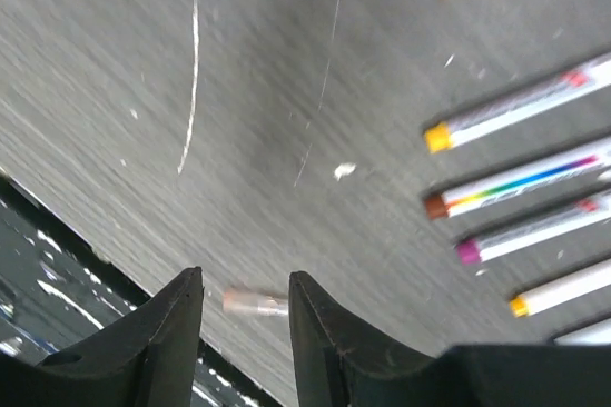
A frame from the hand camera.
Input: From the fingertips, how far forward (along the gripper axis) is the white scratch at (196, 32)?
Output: roughly 8.5 cm
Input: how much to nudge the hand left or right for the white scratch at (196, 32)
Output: 1.9 cm left
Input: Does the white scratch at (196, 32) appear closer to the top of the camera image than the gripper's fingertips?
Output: yes
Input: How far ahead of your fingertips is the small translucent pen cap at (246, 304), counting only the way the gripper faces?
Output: roughly 2.9 cm
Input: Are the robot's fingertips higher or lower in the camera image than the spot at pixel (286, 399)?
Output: higher
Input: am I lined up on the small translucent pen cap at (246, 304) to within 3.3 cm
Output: no
